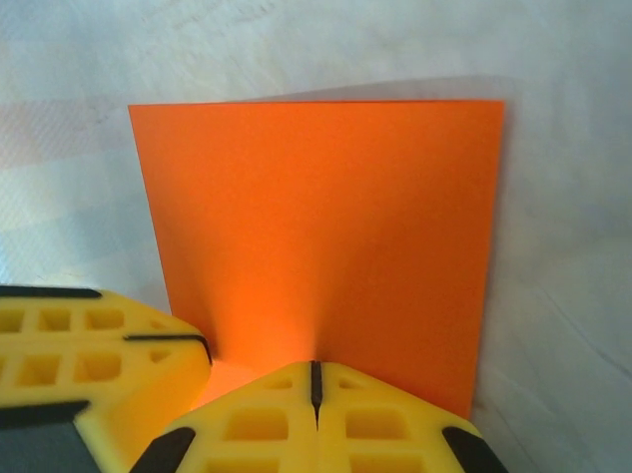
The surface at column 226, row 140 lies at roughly 8.6 cm from the camera.
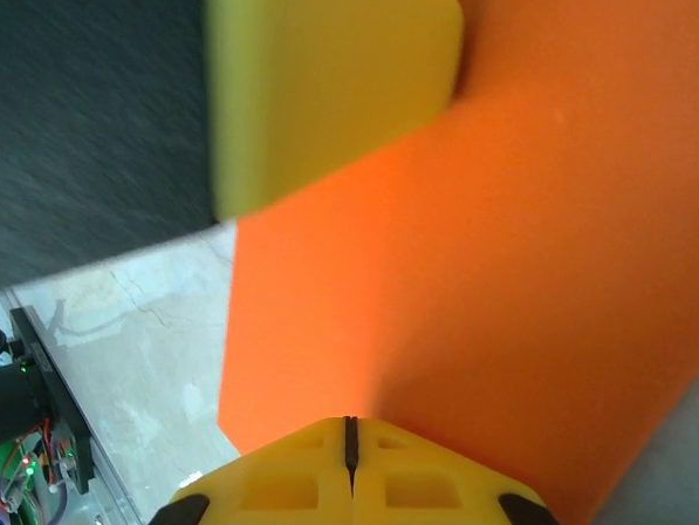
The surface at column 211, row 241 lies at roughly 13.5 cm from the camera.
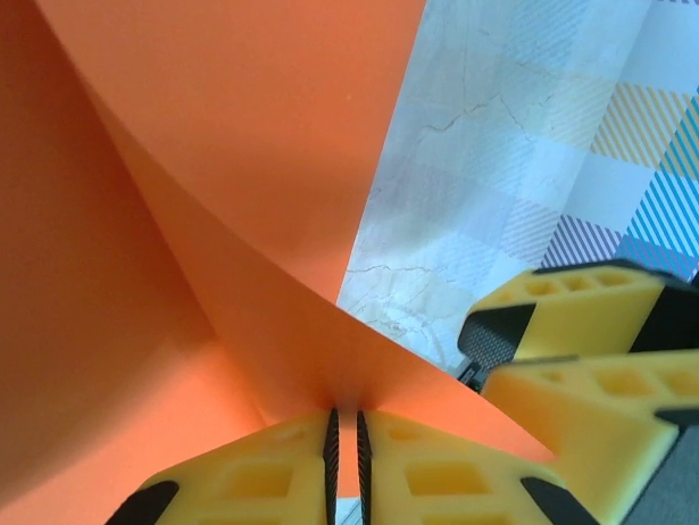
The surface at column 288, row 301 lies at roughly 8.0 cm from the camera.
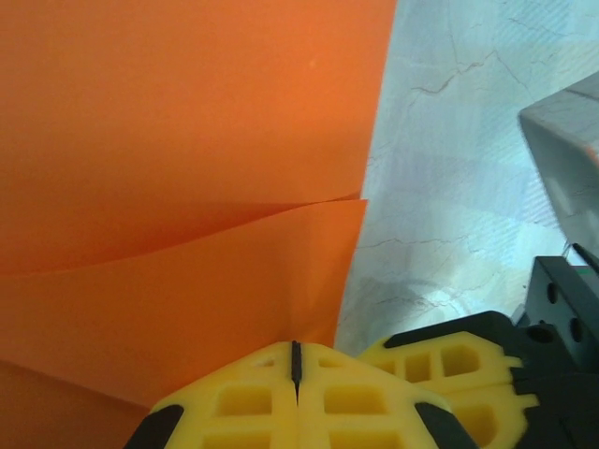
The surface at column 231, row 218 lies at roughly 7.3 cm from the camera.
